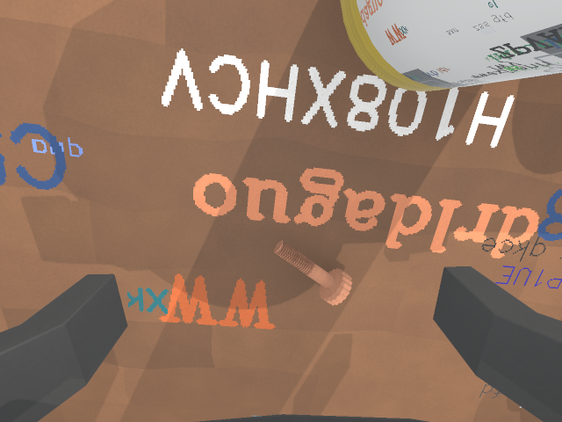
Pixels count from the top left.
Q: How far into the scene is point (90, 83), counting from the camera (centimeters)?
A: Point (90, 83) sits about 9.2 centimeters away.
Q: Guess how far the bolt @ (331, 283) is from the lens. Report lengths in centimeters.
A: The depth is 11.1 centimeters.
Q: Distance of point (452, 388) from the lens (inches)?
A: About 5.8 inches from the camera.
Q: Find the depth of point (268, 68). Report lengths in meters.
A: The camera is 0.093 meters from point (268, 68).
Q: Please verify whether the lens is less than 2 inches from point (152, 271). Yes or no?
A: No.
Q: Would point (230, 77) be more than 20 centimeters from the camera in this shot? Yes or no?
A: No.
